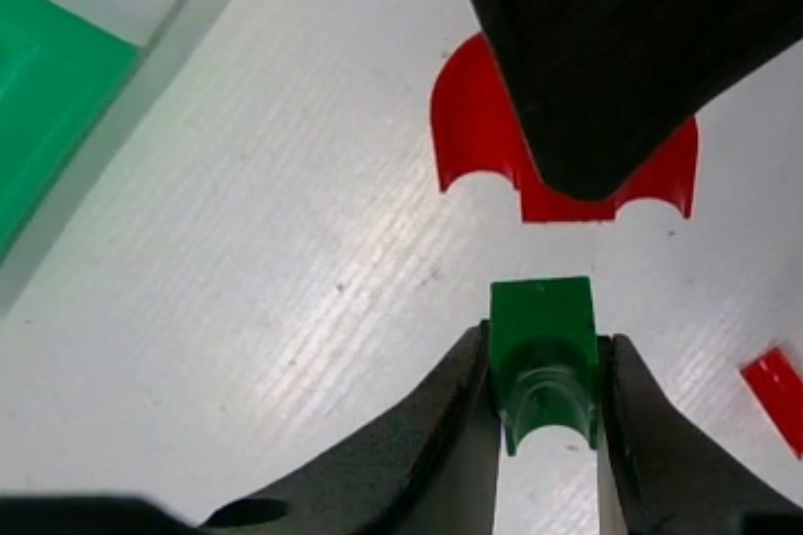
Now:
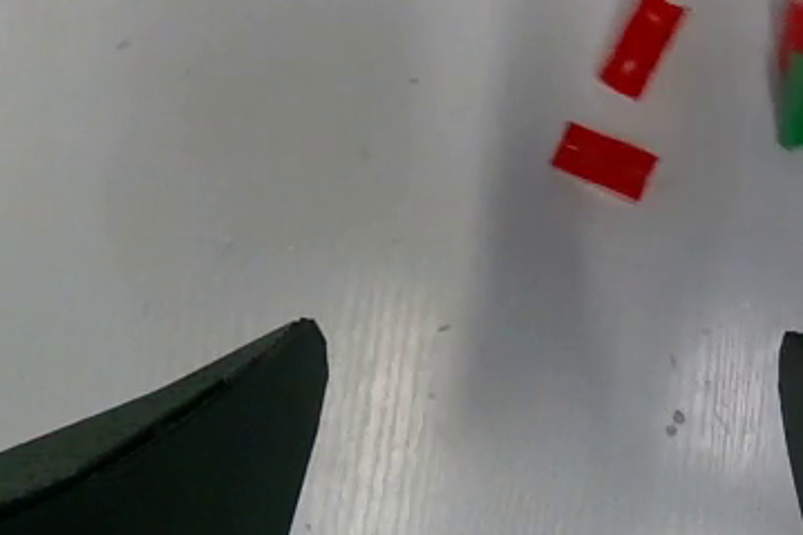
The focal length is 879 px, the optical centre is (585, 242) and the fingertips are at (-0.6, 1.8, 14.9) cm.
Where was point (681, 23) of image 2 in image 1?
out of view
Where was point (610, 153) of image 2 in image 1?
[796, 397]
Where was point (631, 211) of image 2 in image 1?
[788, 461]
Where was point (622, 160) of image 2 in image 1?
out of view
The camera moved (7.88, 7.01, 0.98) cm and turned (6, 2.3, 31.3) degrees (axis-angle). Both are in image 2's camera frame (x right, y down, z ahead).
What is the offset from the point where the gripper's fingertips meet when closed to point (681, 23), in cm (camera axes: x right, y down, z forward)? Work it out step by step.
In image 1: out of view, so can't triangulate
Estimated depth ≈ 28.3 cm
Right of the camera = (x − centre x) × depth ÷ focal length = (681 − 585) × 28.3 ÷ 879 = 3.1 cm
Down from the camera = (y − centre y) × depth ÷ focal length = (23 − 242) × 28.3 ÷ 879 = -7.1 cm
Offset = (right, down, depth) − fingertips = (3.1, -7.1, 28.3) − (-0.6, 1.8, 14.9) = (3.7, -8.9, 13.4) cm
If I closed now, would that point be between the fingertips? no
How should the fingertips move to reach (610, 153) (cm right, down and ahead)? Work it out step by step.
In image 1: (796, 397)
Lens distortion: small
Corrected for the turn = (796, 397) rotated by (-6, -2.3, -31.3) degrees = (838, 362)
Shift in x = 838 − 610 = 228 px
Pixels from centre = 838 − 585 = 253 px
Depth = (focal length × move right − pixels from centre × move ahead) ÷ shift = (879 × 7.88 − 253 × 0.98) ÷ 228 = (6926.52 − 247.94) ÷ 228 = 6678.58 ÷ 228 = 29.3 cm
Right of the camera = (x − centre x) × depth ÷ focal length = (610 − 585) × 29.3 ÷ 879 = 0.8 cm
Down from the camera = (y − centre y) × depth ÷ focal length = (153 − 242) × 29.3 ÷ 879 = -3.0 cm
Offset = (right, down, depth) − fingertips = (0.8, -3.0, 29.3) − (-0.6, 1.8, 14.9) = (1.4, -4.8, 14.4) cm
If I closed now, would that point be between the fingertips? no
